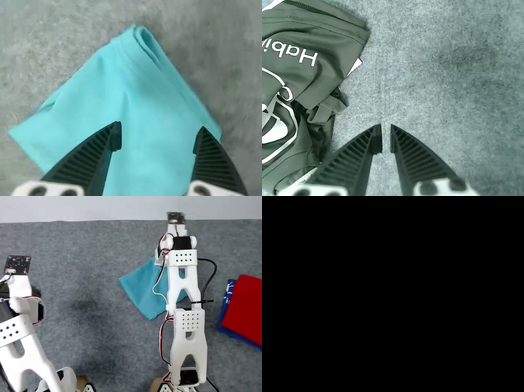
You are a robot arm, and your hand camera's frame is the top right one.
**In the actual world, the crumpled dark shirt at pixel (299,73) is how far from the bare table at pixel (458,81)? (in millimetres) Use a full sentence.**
The estimated distance from the bare table at pixel (458,81) to the crumpled dark shirt at pixel (299,73) is 195 mm.

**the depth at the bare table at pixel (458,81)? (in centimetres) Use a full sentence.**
The z-distance from the camera to the bare table at pixel (458,81) is 23.8 cm.

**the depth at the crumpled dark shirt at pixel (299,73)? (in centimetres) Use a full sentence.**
Relative to the camera, the crumpled dark shirt at pixel (299,73) sits at a depth of 21.6 cm.

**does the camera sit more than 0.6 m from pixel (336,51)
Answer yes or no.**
no

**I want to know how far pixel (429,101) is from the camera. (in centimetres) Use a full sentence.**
From the lens, pixel (429,101) is about 24.5 cm away.

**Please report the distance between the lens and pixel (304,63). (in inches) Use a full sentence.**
In this image, the depth of pixel (304,63) is roughly 8.5 in.

